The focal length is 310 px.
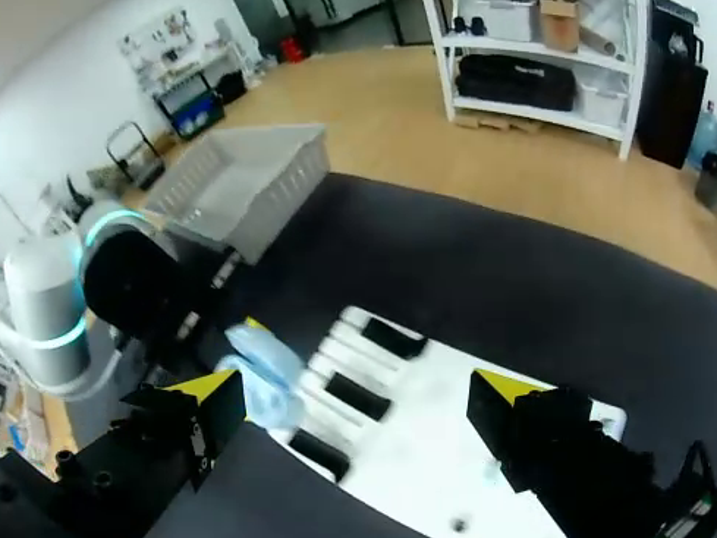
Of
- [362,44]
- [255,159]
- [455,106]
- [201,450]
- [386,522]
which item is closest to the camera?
[201,450]

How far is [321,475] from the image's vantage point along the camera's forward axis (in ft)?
0.768

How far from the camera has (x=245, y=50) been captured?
11.283 feet

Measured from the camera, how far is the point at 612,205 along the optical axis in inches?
42.45

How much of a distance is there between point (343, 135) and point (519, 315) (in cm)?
198.1

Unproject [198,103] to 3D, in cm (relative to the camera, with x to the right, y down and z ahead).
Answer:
(-179.5, -183.5, 277.0)

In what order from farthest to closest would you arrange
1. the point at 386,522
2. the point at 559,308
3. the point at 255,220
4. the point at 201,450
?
the point at 255,220 → the point at 559,308 → the point at 386,522 → the point at 201,450

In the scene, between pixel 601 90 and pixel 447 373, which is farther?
pixel 601 90

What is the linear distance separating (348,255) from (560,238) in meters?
0.253

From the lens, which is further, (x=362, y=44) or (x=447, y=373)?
(x=362, y=44)

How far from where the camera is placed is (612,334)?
0.220m

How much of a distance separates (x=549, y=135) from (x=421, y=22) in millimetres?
2328

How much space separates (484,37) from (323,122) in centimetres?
136.2

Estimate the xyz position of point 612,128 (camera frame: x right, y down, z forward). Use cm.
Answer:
(142.2, -79.5, 117.4)

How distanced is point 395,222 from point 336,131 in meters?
1.914

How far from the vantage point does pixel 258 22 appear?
320.0cm

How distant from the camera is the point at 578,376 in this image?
0.704 feet

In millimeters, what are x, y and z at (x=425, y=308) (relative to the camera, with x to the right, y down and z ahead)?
(67, 39, 303)

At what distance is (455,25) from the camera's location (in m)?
1.311

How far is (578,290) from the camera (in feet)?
0.847

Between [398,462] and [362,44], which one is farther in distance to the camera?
[362,44]

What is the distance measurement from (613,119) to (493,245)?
172.9cm

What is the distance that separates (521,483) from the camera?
5.9 cm
